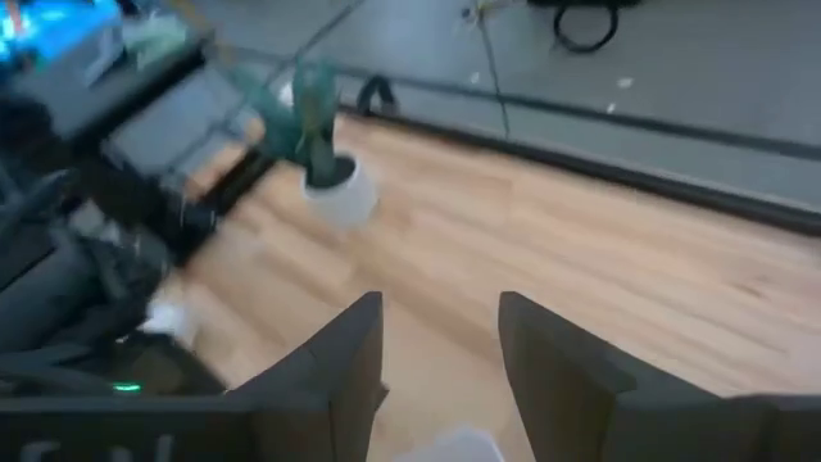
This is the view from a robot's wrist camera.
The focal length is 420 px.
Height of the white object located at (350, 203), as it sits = 7cm
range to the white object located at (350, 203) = 59cm
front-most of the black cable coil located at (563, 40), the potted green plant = the potted green plant
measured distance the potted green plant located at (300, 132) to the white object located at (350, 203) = 13cm
